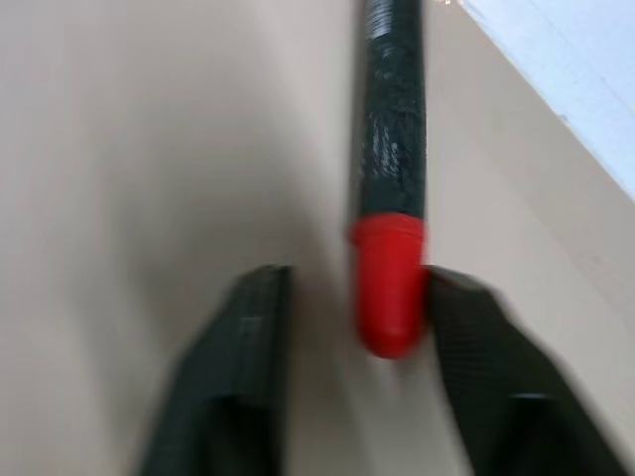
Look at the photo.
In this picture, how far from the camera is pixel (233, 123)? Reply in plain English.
The distance between the lens and pixel (233, 123) is 0.11 metres.
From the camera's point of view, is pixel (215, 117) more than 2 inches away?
yes
